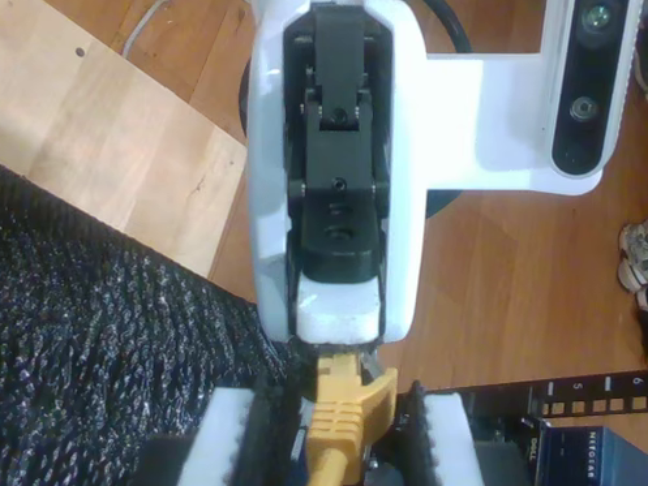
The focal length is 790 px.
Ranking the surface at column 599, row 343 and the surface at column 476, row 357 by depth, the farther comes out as the surface at column 599, row 343.
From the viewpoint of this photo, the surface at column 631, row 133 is 3.28m away.
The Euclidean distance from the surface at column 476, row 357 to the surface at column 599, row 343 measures 0.74m.
